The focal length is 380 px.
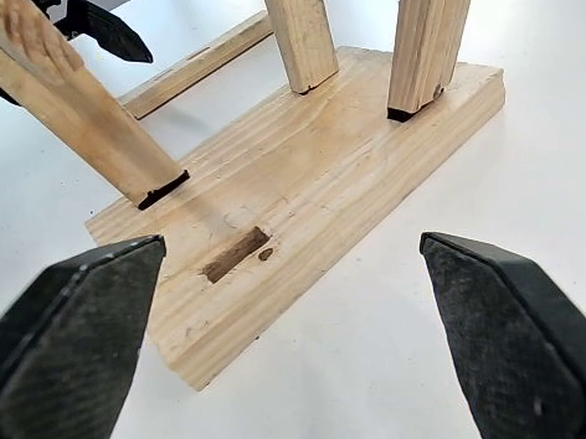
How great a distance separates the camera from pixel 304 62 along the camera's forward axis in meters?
0.272

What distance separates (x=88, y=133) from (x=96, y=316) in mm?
165

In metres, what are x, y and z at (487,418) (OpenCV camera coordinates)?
(0.037, 0.038, 0.071)

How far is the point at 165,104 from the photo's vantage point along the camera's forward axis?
0.396 metres

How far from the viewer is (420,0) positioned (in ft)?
0.575

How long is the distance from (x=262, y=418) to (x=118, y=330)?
0.093 m

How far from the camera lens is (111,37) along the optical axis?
10.60 inches

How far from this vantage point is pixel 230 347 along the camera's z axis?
0.165 m

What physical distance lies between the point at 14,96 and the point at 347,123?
0.175m

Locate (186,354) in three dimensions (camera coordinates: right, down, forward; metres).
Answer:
(-0.044, 0.056, 0.153)

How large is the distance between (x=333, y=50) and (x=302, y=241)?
17.3 cm

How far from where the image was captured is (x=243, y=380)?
6.26 inches

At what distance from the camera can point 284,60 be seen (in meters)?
0.275

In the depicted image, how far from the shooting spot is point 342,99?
0.259 metres

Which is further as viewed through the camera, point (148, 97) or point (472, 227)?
point (148, 97)

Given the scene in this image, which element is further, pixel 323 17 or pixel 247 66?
pixel 247 66

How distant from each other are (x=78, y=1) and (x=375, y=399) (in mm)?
319

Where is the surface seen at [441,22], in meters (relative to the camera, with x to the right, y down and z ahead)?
(0.070, -0.093, 0.184)

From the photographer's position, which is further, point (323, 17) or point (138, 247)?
point (323, 17)

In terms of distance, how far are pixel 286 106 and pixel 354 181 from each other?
0.362ft

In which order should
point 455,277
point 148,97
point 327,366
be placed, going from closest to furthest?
point 455,277
point 327,366
point 148,97

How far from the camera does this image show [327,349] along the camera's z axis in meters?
0.158

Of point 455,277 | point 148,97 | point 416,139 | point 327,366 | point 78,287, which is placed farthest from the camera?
point 148,97
